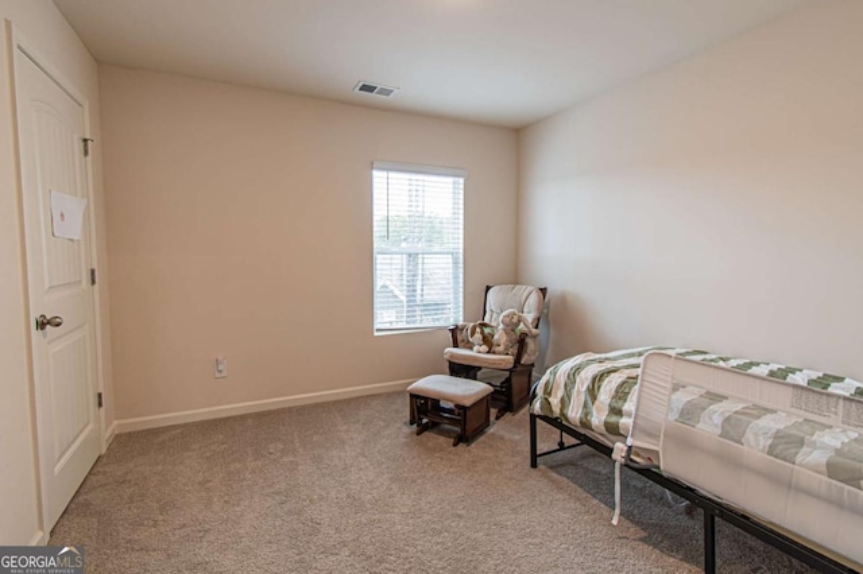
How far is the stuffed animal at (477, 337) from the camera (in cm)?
366.0
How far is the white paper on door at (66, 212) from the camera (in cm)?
229.5
